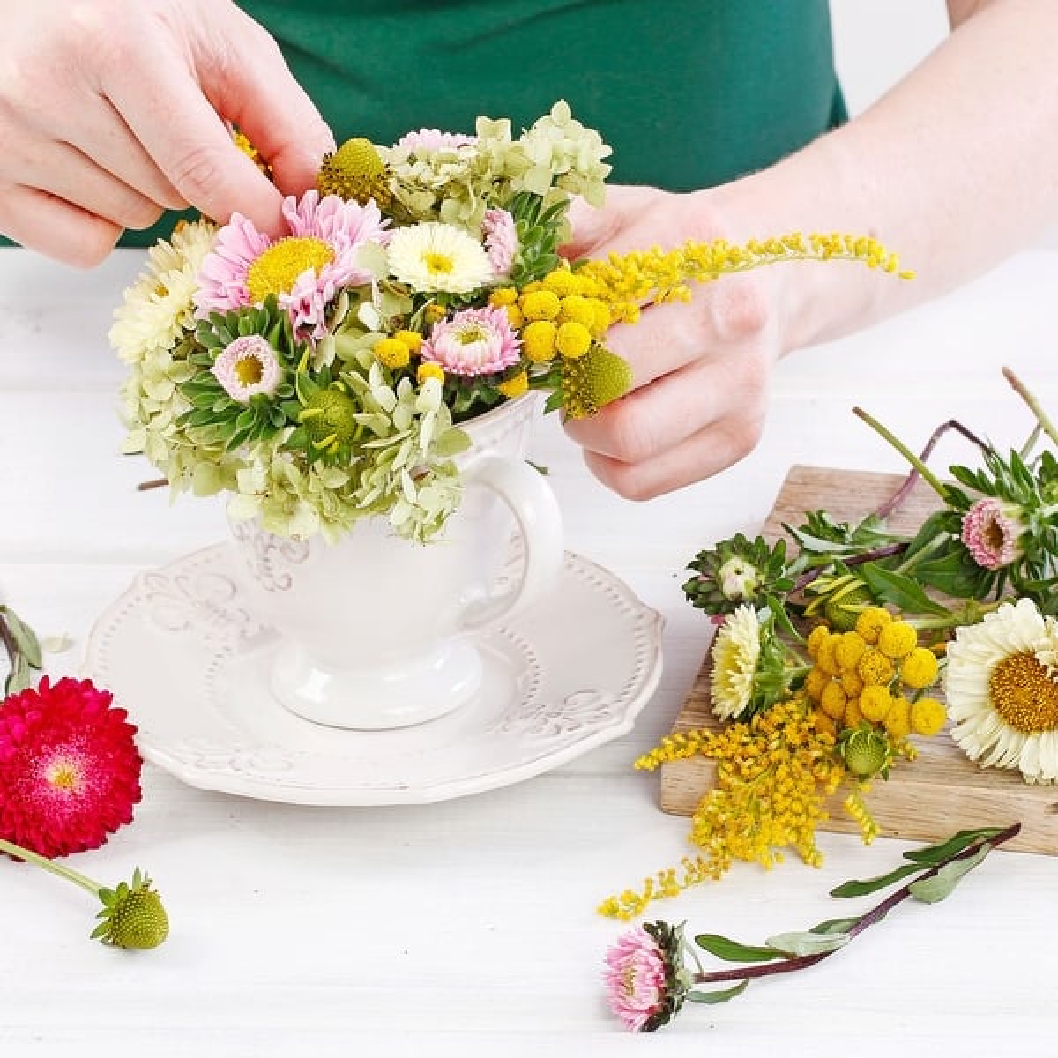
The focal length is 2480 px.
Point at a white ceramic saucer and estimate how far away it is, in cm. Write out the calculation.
Position in the image: (302, 760)
Opposite edges: (85, 670), (651, 692)
Apparent size = sqrt((651 - 85)^2 + (692 - 670)^2) = 566 px
Actual size ≈ 16.0 cm
Distance = focal length * actual size / apparent size = 2480 * 16.0 / 566 = 70.1 cm
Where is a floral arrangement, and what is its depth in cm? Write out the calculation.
Position in the image: (390, 325)
Opposite edges: (126, 420), (871, 240)
Apparent size = sqrt((871 - 126)^2 + (420 - 240)^2) = 766 px
Actual size ≈ 19.4 cm
Distance = focal length * actual size / apparent size = 2480 * 19.4 / 766 = 62.8 cm
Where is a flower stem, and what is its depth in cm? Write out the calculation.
Position in the image: (857, 923)
Opposite edges: (695, 983), (1020, 827)
Apparent size = sqrt((1020 - 695)^2 + (983 - 827)^2) = 361 px
Actual size ≈ 9.0 cm
Distance = focal length * actual size / apparent size = 2480 * 9.0 / 361 = 61.8 cm
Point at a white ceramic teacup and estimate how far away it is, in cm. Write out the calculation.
Position in the image: (404, 589)
Opposite edges: (274, 692), (545, 484)
Apparent size = sqrt((545 - 274)^2 + (692 - 484)^2) = 342 px
Actual size ≈ 9.3 cm
Distance = focal length * actual size / apparent size = 2480 * 9.3 / 342 = 67.4 cm
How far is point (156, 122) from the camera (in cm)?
66.0
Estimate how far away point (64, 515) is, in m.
0.82
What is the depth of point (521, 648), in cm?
73.6
